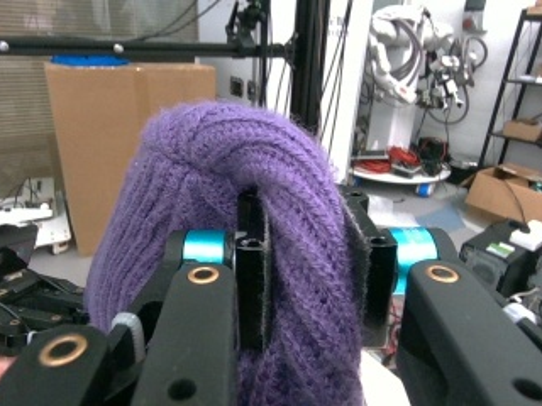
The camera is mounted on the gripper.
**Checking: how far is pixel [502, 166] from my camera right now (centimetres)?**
I'd estimate 250.6cm.

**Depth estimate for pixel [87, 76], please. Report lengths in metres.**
1.491m from the camera.

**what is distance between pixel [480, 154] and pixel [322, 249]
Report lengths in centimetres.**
Straight line: 327.2cm.

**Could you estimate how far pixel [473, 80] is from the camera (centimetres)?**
Depth: 269.3cm.

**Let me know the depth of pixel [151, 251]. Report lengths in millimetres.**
I'd say 135mm.

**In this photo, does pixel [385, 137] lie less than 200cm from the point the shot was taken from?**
no

